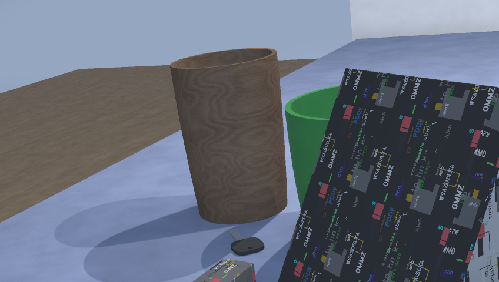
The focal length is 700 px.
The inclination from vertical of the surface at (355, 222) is 29 deg.
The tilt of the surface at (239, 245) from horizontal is 0 deg.
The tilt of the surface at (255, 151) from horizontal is 87 deg.
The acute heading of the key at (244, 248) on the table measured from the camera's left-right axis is 71 deg.
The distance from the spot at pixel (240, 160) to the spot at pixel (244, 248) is 84 millimetres.
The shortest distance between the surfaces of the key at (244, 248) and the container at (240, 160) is 17 millimetres.
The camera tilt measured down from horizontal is 15 deg.
